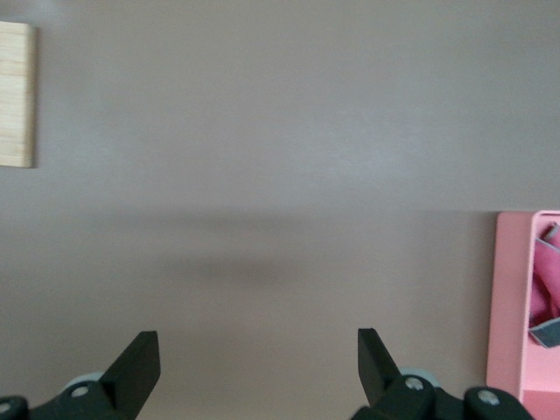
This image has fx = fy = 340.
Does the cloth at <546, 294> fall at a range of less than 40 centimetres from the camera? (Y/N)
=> N
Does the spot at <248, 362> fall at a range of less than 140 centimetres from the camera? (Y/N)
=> Y
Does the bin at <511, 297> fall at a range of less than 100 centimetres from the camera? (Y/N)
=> Y
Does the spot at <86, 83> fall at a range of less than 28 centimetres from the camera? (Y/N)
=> N
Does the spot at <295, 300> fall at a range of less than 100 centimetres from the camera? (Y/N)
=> Y
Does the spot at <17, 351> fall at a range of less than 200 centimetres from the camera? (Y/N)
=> Y
